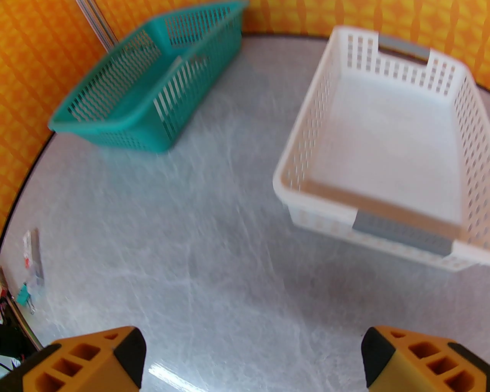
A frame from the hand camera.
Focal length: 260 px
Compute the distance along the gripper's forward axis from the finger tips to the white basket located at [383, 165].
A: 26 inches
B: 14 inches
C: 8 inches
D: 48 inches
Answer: C: 8 inches
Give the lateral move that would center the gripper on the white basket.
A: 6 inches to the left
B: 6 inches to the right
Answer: B: 6 inches to the right
